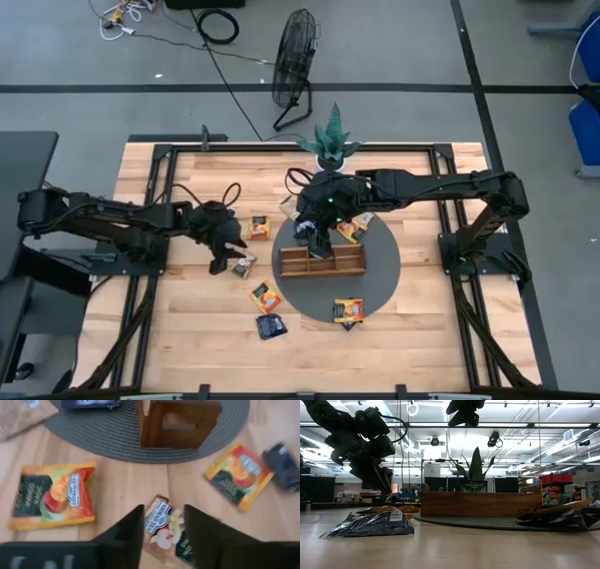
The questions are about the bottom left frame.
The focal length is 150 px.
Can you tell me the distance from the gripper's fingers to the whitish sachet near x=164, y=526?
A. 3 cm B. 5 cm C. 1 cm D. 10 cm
B
